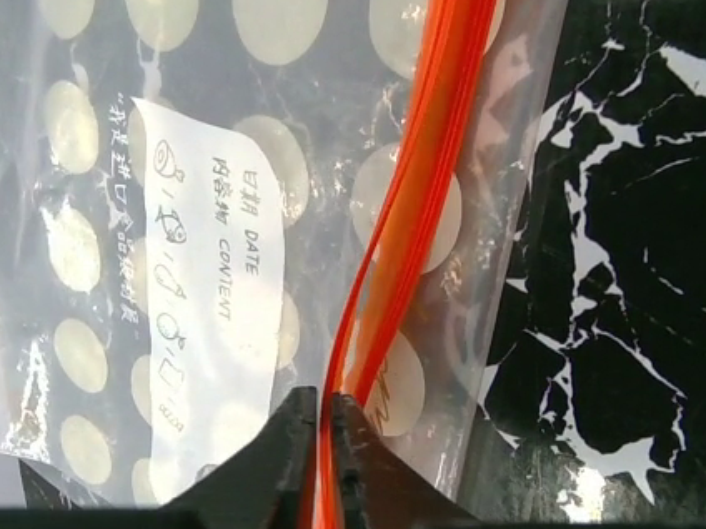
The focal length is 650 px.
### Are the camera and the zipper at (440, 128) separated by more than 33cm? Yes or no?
No

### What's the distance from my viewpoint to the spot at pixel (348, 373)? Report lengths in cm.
Its depth is about 14.9cm.

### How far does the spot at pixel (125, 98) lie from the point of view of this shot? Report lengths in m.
0.193m.

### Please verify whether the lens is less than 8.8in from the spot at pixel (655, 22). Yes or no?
Yes

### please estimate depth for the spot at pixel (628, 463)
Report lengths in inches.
Roughly 5.2in.

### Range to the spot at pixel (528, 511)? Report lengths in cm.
Maybe 14.7cm.

